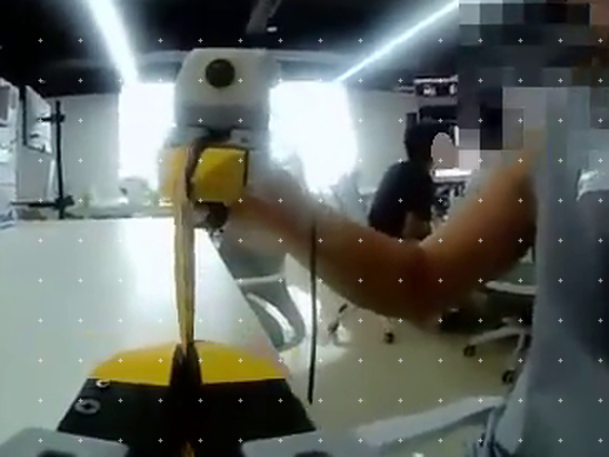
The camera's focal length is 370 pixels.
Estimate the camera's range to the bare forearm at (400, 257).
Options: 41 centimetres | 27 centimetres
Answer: 41 centimetres
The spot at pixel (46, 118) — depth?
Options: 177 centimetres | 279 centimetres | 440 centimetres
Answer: 177 centimetres
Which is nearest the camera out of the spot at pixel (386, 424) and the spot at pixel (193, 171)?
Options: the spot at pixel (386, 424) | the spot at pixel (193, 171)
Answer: the spot at pixel (193, 171)
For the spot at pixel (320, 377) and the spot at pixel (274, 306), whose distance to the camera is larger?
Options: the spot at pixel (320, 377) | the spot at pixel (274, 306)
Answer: the spot at pixel (320, 377)
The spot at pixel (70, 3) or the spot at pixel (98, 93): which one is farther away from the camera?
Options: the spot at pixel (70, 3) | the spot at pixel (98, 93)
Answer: the spot at pixel (98, 93)
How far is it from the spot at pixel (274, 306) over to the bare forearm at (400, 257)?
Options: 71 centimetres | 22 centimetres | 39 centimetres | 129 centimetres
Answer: 71 centimetres
